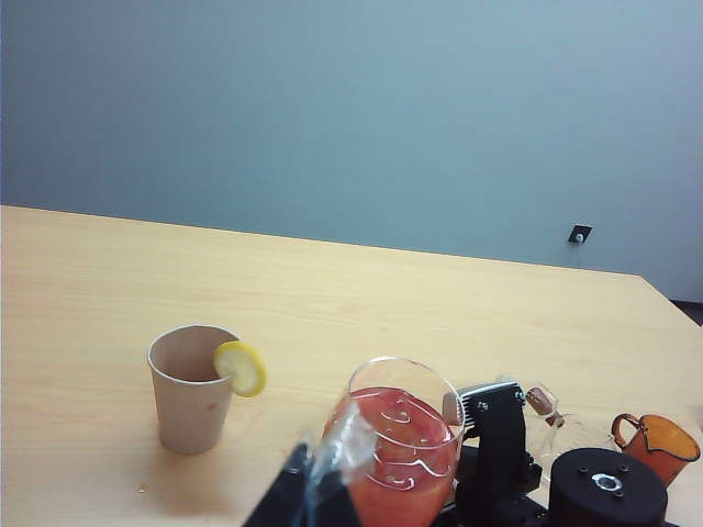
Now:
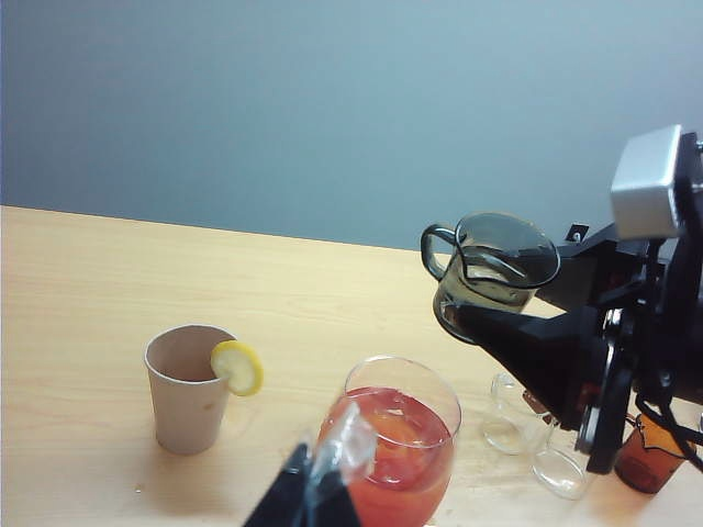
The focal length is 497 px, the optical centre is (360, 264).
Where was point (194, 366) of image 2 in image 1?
[198, 366]
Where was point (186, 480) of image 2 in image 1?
[188, 480]
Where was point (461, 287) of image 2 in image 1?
moved
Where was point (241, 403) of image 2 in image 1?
[244, 403]
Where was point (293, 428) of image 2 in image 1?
[297, 428]
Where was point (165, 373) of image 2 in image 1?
[168, 374]
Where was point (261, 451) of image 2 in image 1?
[264, 452]
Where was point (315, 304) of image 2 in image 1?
[317, 305]
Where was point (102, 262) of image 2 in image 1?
[104, 263]
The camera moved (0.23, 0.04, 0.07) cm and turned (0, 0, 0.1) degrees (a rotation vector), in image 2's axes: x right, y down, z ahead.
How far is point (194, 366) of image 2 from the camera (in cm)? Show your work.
Same point in image 1: (198, 366)
Lens distortion: small
Corrected for the turn = (198, 366) rotated by (0, 0, -0.1) degrees = (198, 366)
Shift in x = 198 − 194 = 4 px, too small to triangulate
Depth ≈ 45.0 cm
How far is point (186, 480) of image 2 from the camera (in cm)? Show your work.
Same point in image 1: (188, 480)
Lens distortion: small
Corrected for the turn = (188, 480) rotated by (0, 0, -0.1) degrees = (188, 480)
Shift in x = 188 − 186 = 2 px, too small to triangulate
Depth ≈ 41.4 cm
